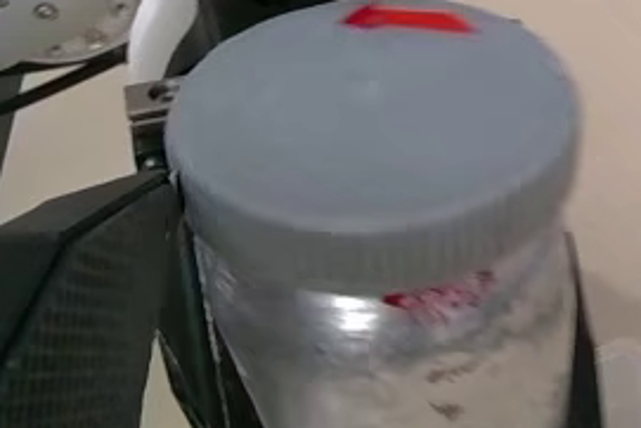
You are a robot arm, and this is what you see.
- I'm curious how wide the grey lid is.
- ~1.8 inches
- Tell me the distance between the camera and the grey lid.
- ~3.9 inches
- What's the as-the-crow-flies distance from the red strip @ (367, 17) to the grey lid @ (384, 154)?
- ~1.3 inches
